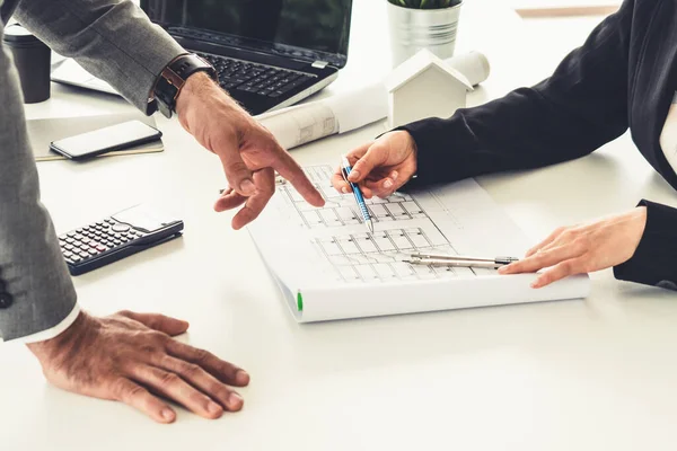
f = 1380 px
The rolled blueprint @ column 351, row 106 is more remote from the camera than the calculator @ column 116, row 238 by 0.3 m.
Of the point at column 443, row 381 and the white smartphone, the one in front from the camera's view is the point at column 443, row 381.
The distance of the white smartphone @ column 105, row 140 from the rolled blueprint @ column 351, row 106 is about 0.3 m.
